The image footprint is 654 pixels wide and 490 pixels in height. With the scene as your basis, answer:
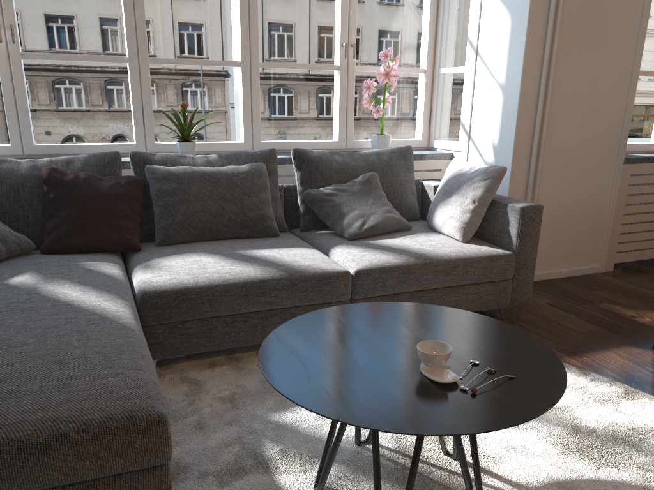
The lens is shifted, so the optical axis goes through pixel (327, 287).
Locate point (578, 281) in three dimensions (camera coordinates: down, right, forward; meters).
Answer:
(-0.04, 1.72, 3.86)

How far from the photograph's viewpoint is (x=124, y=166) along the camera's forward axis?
323 cm

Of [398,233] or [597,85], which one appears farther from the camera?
[597,85]

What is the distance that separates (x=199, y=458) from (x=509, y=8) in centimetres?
309

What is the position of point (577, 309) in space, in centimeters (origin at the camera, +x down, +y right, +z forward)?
(13, 148, 334)

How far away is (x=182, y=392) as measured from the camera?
2306 millimetres

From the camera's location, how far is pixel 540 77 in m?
3.40

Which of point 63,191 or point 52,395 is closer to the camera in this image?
point 52,395

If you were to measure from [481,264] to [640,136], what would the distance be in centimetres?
4716

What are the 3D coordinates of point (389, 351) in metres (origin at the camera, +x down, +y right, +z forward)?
(0.18, 0.18, 1.61)

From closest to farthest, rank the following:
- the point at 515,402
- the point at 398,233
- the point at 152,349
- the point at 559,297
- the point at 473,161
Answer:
the point at 515,402
the point at 152,349
the point at 398,233
the point at 559,297
the point at 473,161

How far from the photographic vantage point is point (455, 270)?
284cm

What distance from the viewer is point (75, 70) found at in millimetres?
51781

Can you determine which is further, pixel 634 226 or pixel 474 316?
pixel 634 226

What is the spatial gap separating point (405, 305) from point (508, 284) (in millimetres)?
1261

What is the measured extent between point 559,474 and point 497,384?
623 millimetres

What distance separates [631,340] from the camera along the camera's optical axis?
291 centimetres

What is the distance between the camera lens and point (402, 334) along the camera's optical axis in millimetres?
1736

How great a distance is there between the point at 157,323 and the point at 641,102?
4847 centimetres

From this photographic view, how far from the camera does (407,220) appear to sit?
141 inches

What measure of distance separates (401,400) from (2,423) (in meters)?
0.94

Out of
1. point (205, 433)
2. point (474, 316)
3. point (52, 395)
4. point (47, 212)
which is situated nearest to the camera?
point (52, 395)

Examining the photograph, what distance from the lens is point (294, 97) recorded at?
5114 cm
